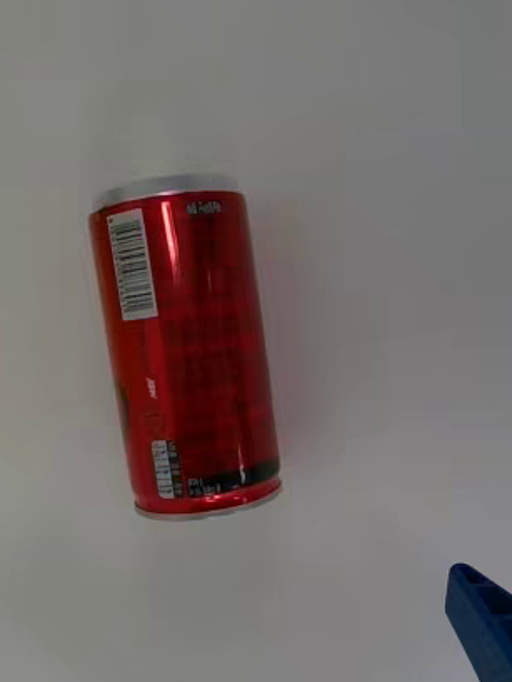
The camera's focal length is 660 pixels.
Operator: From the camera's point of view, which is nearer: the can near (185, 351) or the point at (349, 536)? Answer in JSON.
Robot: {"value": "can near (185, 351)"}
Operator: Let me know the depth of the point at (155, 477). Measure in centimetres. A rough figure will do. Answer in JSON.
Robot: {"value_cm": 20}
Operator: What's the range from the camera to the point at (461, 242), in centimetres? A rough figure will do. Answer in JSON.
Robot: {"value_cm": 22}
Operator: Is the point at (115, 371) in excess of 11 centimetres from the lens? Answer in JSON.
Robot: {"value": true}
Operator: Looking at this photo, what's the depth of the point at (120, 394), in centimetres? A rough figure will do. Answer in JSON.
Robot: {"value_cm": 21}
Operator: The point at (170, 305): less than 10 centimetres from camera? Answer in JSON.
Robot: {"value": false}
